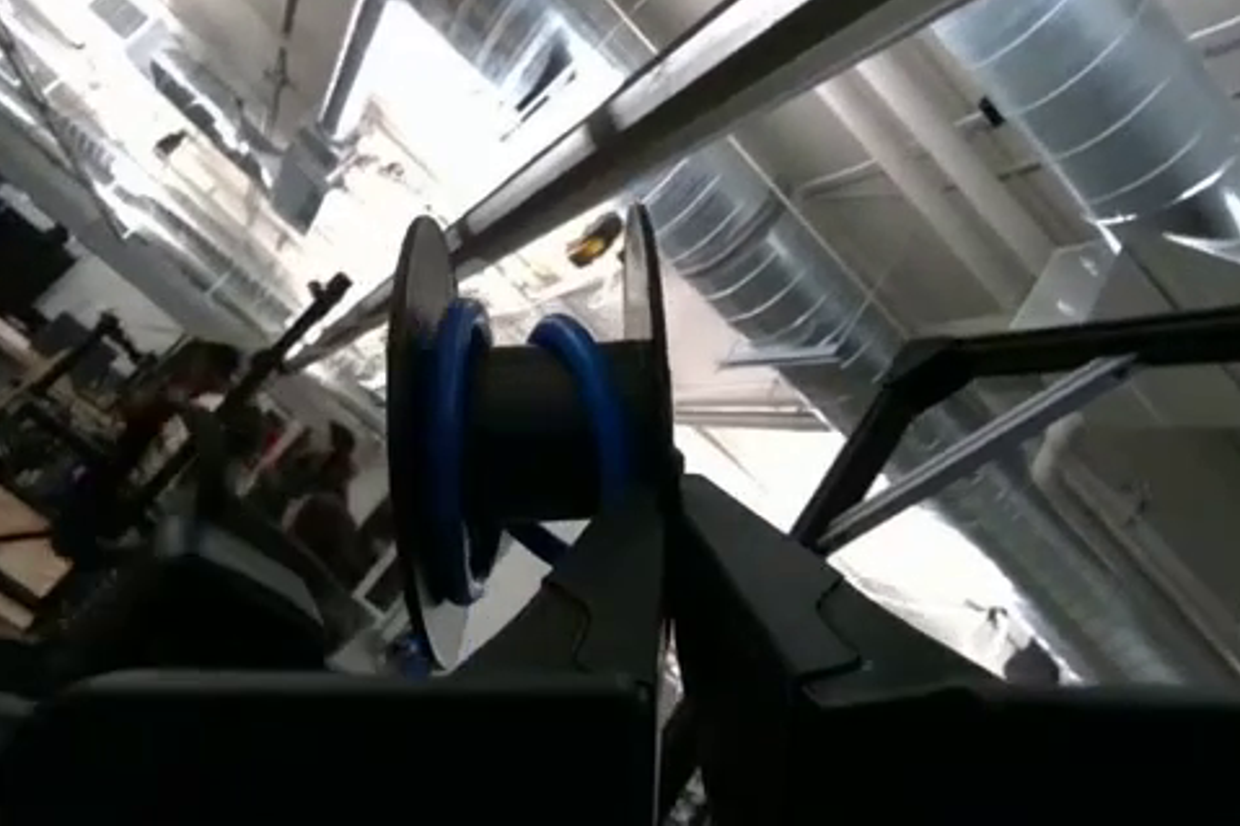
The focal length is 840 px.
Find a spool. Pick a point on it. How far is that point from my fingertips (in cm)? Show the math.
Where the fingertips would meet: at (655, 513), depth ≈ 11.0 cm
Spool: at (511, 451), depth ≈ 12.1 cm
Ahead = object depth − fingertip depth = 12.1 − 11.0 = 1.1 cm
Right of the fingertips ≈ -2.0 cm
Down from the fingertips ≈ -0.7 cm
Distance = √(ahead² + right² + down²) = √(1.1² + (-2.0)² + (-0.7)²) = 2.4 cm
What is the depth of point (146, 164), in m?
5.252
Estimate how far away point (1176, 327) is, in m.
0.615
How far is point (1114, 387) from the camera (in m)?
0.669
